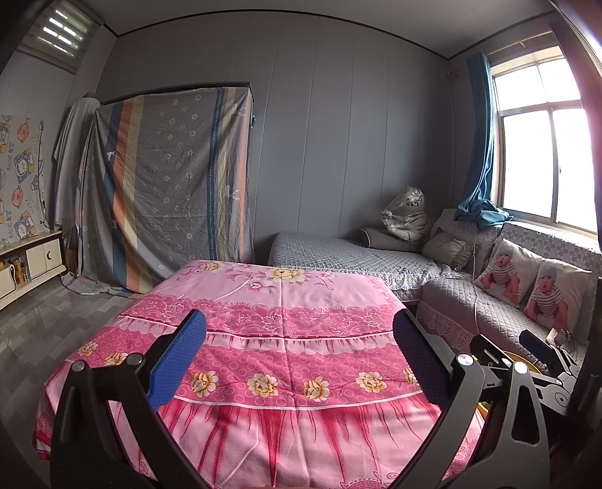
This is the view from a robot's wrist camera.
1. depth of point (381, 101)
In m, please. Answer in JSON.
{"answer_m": 1.93}
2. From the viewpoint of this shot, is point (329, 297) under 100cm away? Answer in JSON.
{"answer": true}
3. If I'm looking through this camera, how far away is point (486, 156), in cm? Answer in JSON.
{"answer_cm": 143}
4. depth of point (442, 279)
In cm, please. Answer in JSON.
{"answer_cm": 126}
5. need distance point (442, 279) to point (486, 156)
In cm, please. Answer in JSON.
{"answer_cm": 124}
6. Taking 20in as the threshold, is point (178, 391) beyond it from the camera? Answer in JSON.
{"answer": false}
